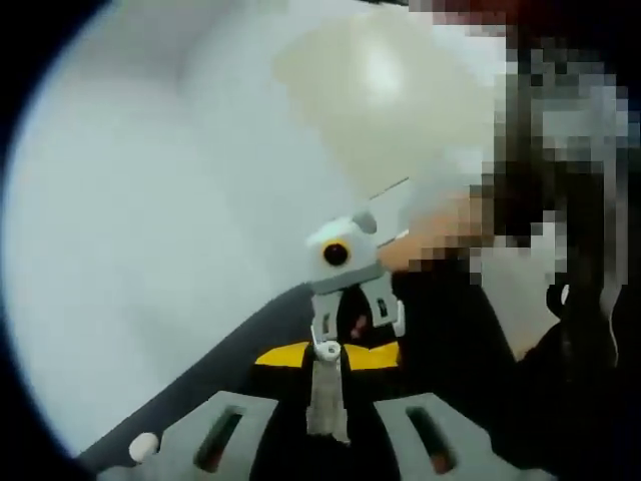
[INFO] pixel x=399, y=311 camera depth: 0.17m
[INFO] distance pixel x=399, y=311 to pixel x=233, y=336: 0.55m
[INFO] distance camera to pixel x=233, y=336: 0.55m
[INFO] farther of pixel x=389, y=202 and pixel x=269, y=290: pixel x=269, y=290
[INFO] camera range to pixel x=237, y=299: 0.69m
